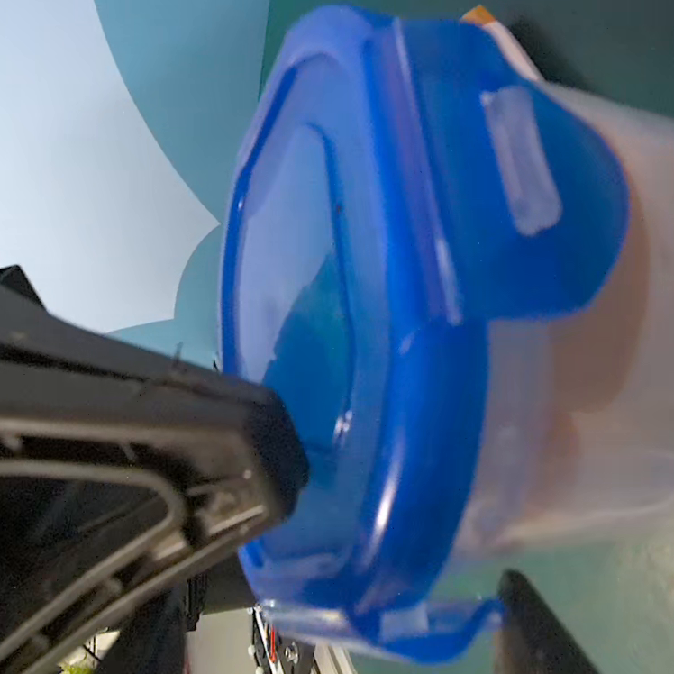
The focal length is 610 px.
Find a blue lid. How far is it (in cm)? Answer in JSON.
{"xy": [428, 207], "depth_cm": 6.5}
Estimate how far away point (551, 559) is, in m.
0.23
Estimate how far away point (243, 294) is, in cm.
11.7
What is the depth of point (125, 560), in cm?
8.3
